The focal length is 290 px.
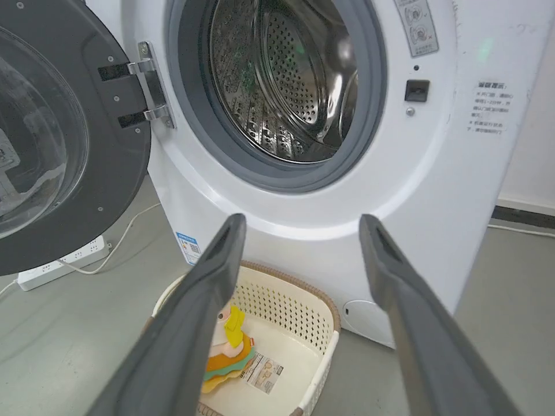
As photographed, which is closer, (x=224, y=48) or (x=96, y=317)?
(x=224, y=48)

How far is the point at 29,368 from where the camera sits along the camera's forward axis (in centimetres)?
61.7

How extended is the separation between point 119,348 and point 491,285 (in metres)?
0.845

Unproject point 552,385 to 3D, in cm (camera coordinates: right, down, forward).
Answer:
(47.4, 30.8, 44.2)

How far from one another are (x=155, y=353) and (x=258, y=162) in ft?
1.551

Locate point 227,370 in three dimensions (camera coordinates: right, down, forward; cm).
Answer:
(-8.8, 28.5, 50.1)

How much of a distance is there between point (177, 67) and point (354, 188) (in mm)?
326

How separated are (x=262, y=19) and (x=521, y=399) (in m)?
0.917

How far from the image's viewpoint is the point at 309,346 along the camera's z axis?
0.557 meters

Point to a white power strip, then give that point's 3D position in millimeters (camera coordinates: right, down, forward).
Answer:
[60, 270], at (-633, 182, 851)

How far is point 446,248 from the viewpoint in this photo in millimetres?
342

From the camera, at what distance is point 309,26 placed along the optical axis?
0.648 m

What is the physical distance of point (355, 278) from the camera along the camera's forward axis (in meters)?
0.458

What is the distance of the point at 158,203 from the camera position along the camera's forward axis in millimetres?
1134

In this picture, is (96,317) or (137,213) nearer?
(96,317)

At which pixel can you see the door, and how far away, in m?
(117,167), 0.487 m

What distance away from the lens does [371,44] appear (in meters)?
0.282

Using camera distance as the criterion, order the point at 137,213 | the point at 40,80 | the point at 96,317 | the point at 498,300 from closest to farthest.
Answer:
the point at 40,80, the point at 498,300, the point at 96,317, the point at 137,213

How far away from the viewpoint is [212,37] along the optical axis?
1.533 feet
